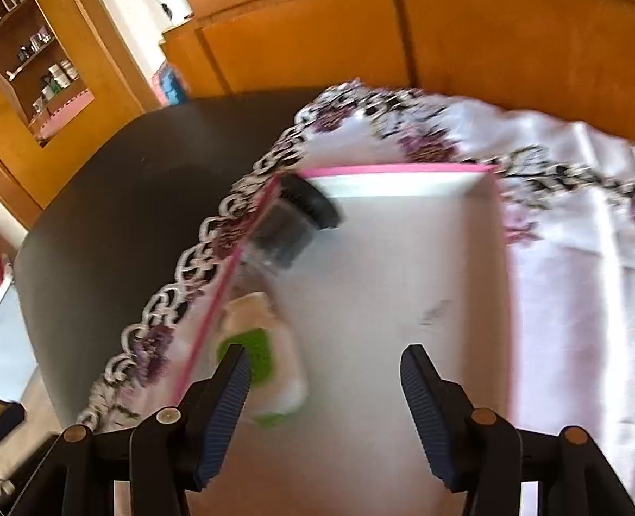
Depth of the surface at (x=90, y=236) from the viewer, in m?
0.429 meters

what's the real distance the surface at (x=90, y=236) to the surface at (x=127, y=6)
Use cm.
150.6 centimeters

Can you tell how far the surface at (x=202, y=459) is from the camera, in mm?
63 millimeters

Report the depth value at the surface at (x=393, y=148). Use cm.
30.8 centimeters

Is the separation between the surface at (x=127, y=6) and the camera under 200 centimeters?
Yes

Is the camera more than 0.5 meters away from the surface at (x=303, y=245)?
No

